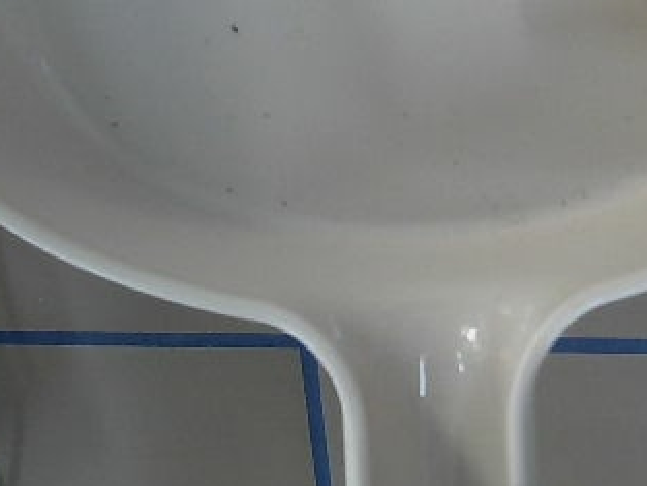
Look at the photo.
point column 561, row 360 depth estimate (centimeters): 52
depth of point column 333, row 189 (centimeters): 22
distance from point column 143, row 305 to point column 561, row 360 (centimeters): 23
real distance point column 329, row 143 to point column 216, row 294 (centimeters): 7
line length point column 333, row 189 to point column 453, row 63 (centimeters): 4
